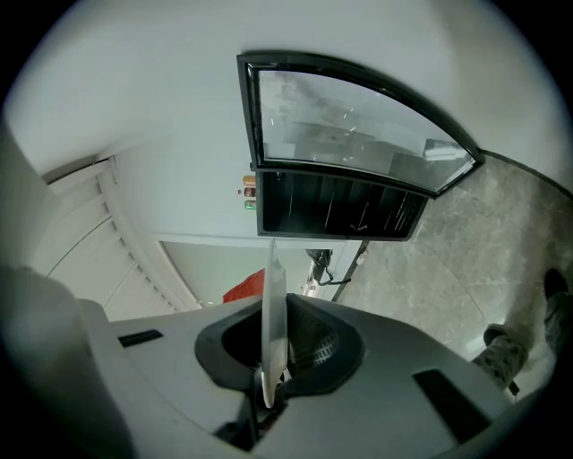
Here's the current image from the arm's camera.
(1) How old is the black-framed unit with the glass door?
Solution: I can't tell its age from the photo.
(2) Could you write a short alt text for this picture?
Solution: A sideways fisheye view of a room with an open glass-doored black unit, a grey floor and a person's feet at the edge.
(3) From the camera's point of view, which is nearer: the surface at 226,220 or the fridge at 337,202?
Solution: Between the surface at 226,220 and the fridge at 337,202, the lens is nearest to the fridge at 337,202.
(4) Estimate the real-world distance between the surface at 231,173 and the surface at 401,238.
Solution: Going straight from the surface at 231,173 to the surface at 401,238 covers 1266 mm.
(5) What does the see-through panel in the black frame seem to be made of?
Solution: Clear glass or plastic
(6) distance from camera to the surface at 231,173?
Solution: From the viewpoint of this photo, the surface at 231,173 is 852 mm away.
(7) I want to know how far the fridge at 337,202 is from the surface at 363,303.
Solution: Measured point to point, the fridge at 337,202 and the surface at 363,303 are 1172 mm apart.
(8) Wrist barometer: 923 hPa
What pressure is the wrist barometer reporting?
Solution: The wrist barometer is reporting 923 hPa.
